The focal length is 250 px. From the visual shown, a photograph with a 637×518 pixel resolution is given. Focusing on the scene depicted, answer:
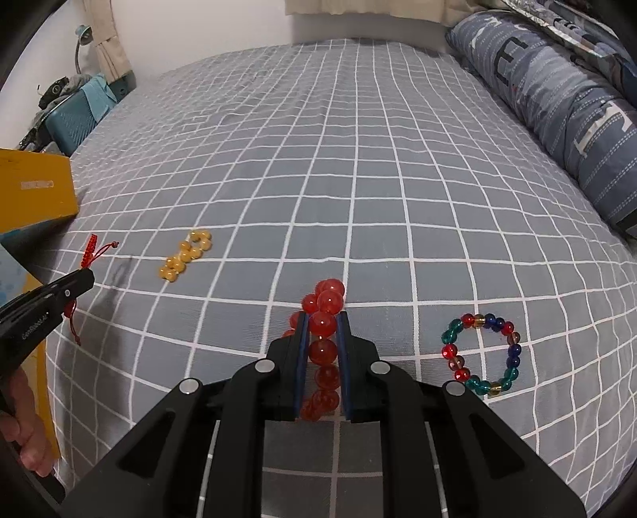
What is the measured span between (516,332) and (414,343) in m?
0.085

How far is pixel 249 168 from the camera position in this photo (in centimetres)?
26.9

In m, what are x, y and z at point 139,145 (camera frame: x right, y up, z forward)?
(-0.414, 0.253, 0.384)

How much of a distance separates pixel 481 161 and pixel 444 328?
0.860ft

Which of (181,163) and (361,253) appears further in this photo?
(181,163)

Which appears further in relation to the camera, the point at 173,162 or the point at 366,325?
the point at 173,162

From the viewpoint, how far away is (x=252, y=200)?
231 millimetres

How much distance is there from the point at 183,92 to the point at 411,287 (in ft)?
2.779

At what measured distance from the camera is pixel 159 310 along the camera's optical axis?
0.526 feet

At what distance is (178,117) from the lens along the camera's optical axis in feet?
1.437

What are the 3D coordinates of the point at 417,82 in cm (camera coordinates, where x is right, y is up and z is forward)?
(23.8, 45.6, 47.9)

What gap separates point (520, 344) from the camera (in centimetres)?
13.0

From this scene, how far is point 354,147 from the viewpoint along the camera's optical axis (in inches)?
11.45

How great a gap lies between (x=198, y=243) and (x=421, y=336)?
7.72 inches

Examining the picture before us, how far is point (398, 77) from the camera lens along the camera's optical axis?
1.611 feet

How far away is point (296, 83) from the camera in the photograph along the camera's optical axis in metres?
0.484

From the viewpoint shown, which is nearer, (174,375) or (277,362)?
(277,362)

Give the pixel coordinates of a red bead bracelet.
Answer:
[325,323]
